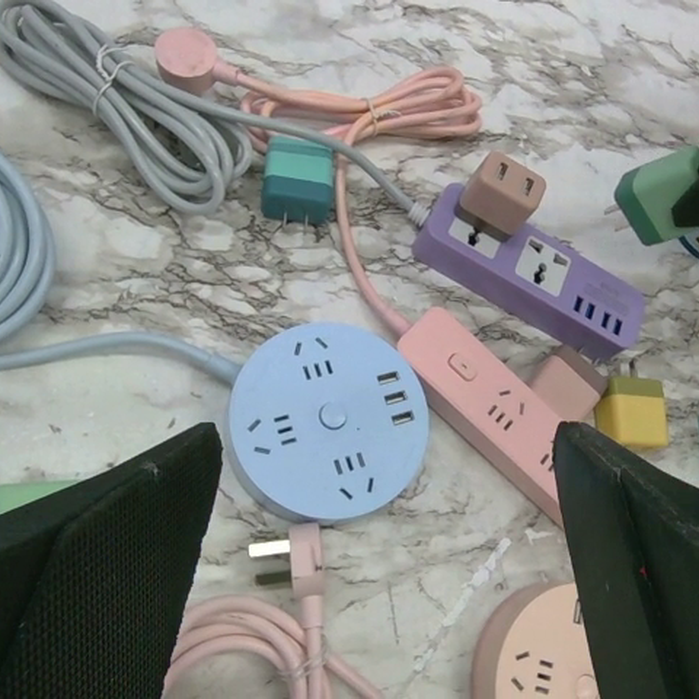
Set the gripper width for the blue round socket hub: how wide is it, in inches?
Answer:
~4.2 inches.
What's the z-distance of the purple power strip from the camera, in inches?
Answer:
~16.2 inches.
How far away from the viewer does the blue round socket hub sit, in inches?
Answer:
~13.2 inches.
